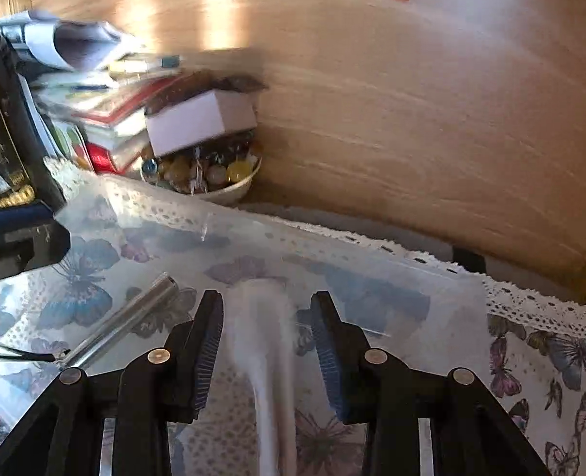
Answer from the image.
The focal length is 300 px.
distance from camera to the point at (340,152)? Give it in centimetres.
26.8 cm.
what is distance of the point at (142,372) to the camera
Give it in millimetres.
66 mm.
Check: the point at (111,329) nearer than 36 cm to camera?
Yes.
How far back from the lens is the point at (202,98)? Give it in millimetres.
194 mm.
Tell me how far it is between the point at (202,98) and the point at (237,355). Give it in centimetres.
17.7 cm.
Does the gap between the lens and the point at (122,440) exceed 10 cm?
No.
